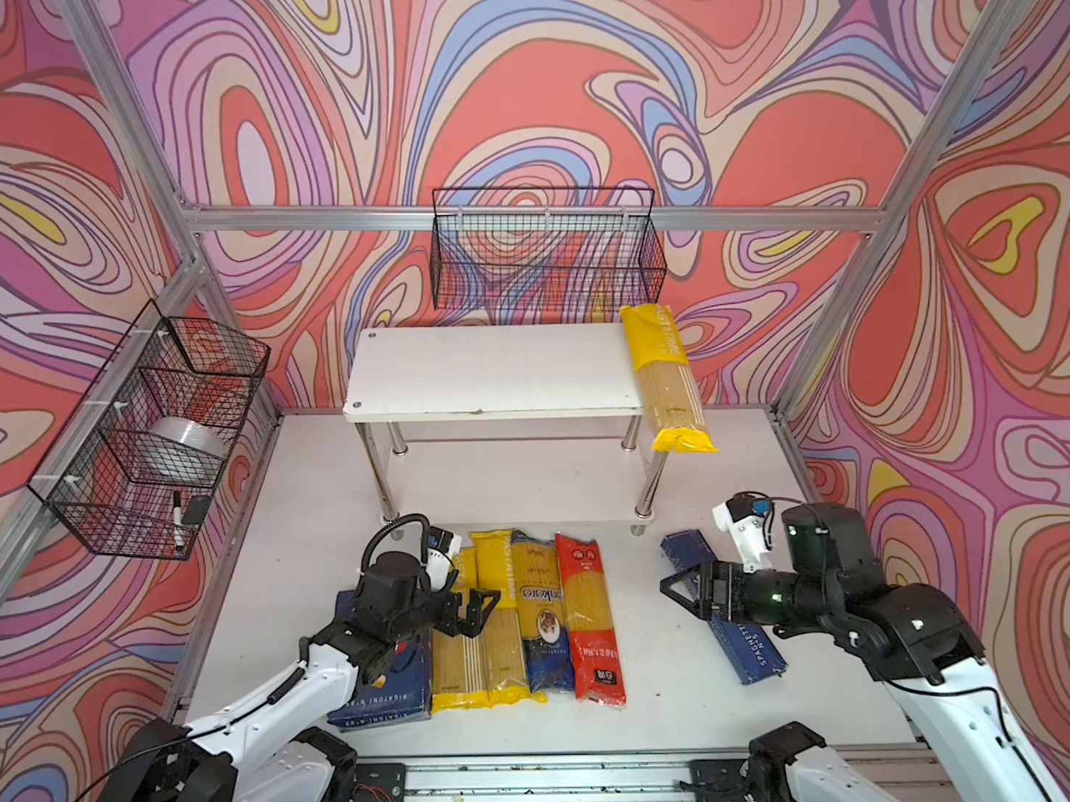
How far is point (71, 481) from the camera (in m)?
0.639
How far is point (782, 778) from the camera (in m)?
0.647
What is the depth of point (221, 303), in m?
1.021
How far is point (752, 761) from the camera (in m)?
0.678
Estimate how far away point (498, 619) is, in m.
0.896
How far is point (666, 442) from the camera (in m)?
0.692
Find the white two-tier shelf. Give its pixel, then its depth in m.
(566, 371), 0.802 m
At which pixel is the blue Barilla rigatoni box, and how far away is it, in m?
(402, 690), 0.773 m
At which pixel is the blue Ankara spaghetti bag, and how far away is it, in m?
(544, 596), 0.913 m
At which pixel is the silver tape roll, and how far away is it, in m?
(180, 437), 0.748 m
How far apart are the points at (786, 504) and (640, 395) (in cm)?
51.9
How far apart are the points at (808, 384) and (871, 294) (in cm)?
24.9
